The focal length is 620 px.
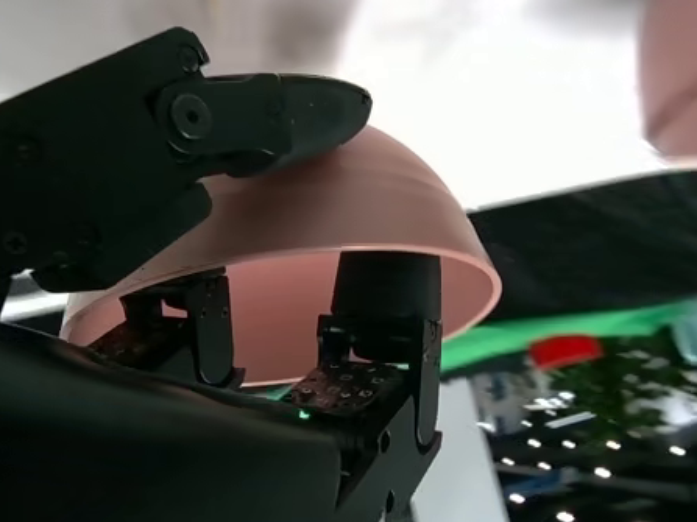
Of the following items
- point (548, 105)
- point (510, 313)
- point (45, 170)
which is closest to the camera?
point (45, 170)

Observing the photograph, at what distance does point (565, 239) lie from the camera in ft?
2.826

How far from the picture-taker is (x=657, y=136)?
210 mm

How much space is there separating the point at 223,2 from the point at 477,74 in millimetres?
143

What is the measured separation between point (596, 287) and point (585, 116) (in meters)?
0.497

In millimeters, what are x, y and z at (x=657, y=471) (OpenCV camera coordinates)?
(2161, 1475, 4258)

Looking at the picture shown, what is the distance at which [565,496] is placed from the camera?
467.3 centimetres

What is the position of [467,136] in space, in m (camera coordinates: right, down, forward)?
(0.071, -0.075, 0.371)

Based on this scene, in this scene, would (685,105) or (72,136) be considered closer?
(72,136)

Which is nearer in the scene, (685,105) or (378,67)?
(685,105)

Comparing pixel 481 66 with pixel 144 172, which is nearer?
pixel 144 172

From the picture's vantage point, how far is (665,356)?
10.779 feet

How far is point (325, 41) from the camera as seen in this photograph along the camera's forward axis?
22.7 cm

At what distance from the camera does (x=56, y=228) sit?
0.077m

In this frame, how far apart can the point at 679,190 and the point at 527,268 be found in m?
0.254

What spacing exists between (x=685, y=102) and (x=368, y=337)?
0.446 ft

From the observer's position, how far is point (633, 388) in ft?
10.729

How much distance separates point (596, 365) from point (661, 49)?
11.242ft

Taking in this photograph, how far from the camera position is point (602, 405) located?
3.292m

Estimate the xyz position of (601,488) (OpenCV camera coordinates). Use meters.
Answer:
(1.882, 1.699, 4.537)

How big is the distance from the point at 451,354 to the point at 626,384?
2808 mm

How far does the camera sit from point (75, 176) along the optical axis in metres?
0.078

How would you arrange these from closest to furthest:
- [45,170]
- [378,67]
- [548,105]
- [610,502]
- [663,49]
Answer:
1. [45,170]
2. [663,49]
3. [378,67]
4. [548,105]
5. [610,502]
